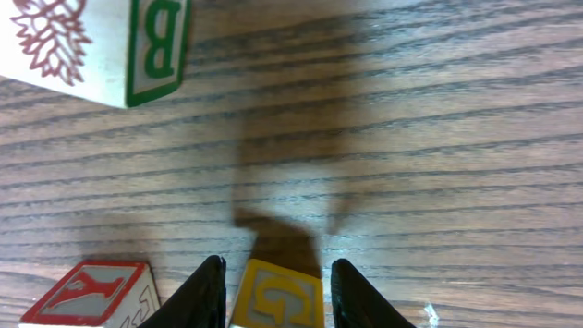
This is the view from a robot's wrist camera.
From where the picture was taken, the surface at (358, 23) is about 81 millimetres away.
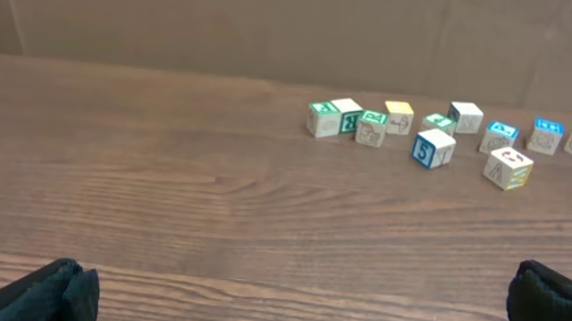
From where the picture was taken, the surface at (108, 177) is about 393 millimetres away.
